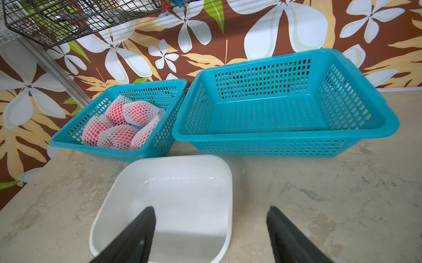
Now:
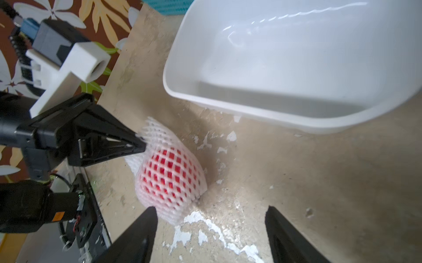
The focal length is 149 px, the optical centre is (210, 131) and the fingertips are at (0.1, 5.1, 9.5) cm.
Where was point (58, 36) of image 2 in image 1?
out of view
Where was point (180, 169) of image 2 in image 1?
out of view
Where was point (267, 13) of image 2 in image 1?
[175, 175]
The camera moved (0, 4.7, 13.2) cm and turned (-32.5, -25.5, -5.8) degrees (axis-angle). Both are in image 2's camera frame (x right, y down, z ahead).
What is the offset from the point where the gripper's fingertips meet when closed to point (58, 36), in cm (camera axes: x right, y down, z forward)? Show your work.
Same point in image 1: out of view, so can't triangulate
Estimated depth ≈ 12.9 cm
Right of the camera ≈ -13.2 cm
Down from the camera ≈ -7.7 cm
From the fingertips = (right, down, depth) − fingertips = (-13.2, -7.7, 12.9) − (0.1, 5.1, 9.5) = (-13.3, -12.8, 3.4) cm
Between the fingers? no
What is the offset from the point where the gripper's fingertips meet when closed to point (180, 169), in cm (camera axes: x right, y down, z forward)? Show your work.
Same point in image 1: out of view, so can't triangulate
Estimated depth ≈ 16.9 cm
Right of the camera ≈ -3.4 cm
Down from the camera ≈ 4.1 cm
From the fingertips = (right, down, depth) − fingertips = (-3.4, 4.1, 16.9) − (0.1, 5.1, 9.5) = (-3.5, -1.0, 7.4) cm
Between the fingers? no
